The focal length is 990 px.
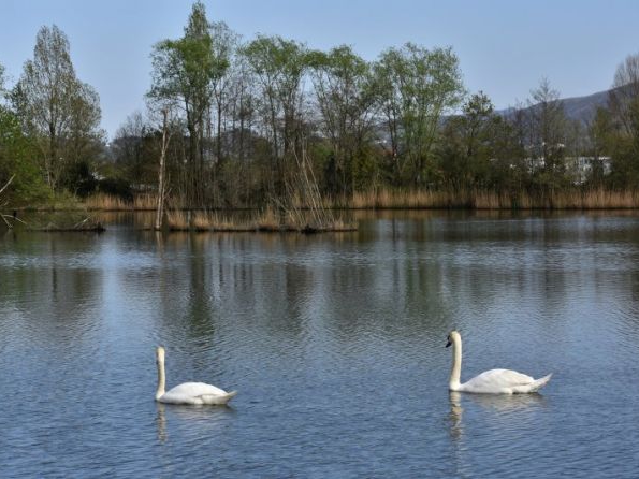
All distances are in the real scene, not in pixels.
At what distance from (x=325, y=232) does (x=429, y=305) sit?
18.7m

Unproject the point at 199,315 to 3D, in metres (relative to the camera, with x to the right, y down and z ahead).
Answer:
(-2.04, 1.28, 16.71)

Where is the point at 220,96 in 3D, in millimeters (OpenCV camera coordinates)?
(-6494, -9424, 64846)

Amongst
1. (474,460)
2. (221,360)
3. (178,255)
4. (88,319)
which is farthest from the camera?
(178,255)

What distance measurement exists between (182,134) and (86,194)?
23.9ft

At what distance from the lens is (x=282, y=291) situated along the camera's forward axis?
64.3 ft

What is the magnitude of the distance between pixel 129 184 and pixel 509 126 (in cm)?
2495

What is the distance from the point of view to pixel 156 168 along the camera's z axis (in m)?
60.7

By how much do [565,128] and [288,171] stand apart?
1560 cm

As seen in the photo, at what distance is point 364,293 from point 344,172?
139 feet

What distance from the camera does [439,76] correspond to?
2521 inches

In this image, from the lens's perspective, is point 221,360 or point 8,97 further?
point 8,97

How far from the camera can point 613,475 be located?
8202mm

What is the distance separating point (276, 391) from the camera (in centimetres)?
1110

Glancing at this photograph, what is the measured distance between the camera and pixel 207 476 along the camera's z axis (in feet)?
27.4

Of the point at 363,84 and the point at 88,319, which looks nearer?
the point at 88,319

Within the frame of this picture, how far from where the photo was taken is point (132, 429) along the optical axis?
31.9ft

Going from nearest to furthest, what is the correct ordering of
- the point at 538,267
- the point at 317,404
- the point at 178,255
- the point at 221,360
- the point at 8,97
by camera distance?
the point at 317,404
the point at 221,360
the point at 538,267
the point at 178,255
the point at 8,97

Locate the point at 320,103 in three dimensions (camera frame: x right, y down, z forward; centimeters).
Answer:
(7, -893, 6495)

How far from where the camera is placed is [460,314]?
1624cm

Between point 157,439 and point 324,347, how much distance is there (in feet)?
14.9

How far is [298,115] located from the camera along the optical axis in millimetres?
64986

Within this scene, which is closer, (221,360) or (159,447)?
(159,447)
